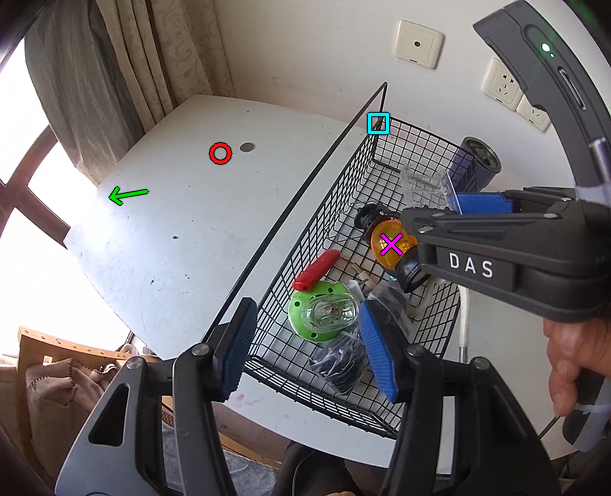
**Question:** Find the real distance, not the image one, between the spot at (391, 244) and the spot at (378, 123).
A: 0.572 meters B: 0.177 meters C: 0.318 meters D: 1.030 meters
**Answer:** B

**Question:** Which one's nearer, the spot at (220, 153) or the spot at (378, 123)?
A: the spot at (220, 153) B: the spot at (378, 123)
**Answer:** B

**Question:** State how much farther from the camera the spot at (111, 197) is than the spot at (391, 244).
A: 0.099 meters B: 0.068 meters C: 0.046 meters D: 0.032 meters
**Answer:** A

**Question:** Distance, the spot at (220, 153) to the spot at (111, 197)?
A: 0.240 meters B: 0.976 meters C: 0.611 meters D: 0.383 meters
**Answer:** A

